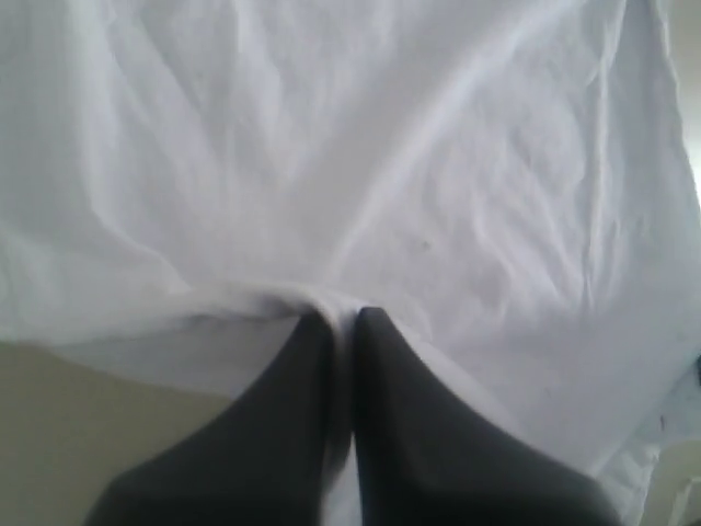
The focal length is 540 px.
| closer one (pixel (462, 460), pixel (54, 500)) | Pixel (462, 460). |
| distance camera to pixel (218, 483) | 55 millimetres. |
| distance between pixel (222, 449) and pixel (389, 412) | 24 millimetres. |
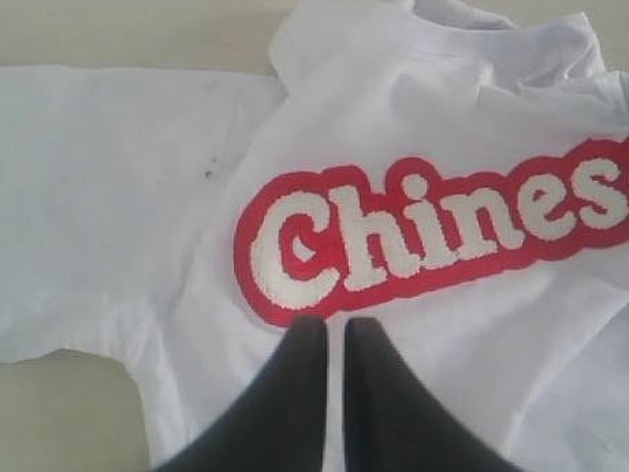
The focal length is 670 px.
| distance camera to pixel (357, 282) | 404 millimetres. |
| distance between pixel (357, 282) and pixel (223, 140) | 118 millimetres. |
